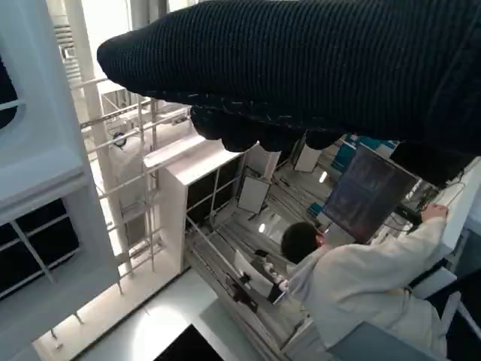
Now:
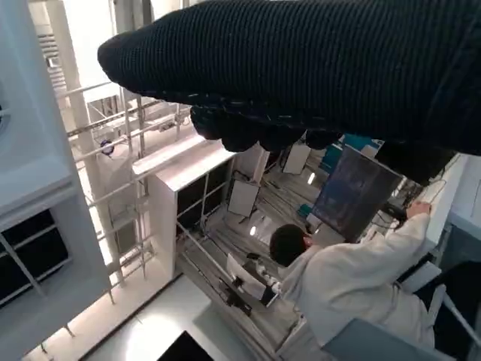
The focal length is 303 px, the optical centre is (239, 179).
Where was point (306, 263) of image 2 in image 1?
[315, 262]
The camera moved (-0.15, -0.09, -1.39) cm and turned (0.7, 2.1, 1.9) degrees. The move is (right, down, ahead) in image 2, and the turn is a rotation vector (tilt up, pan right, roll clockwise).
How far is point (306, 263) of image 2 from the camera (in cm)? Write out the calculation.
Same point in image 1: (315, 262)
Lens distortion: small
With the camera's turn undone = (315, 262) rotated by (-0.7, -2.1, -1.9) degrees = (306, 263)
Disparity in x = 306 − 306 = 0 px, too small to triangulate
Depth ≈ 105.1 cm
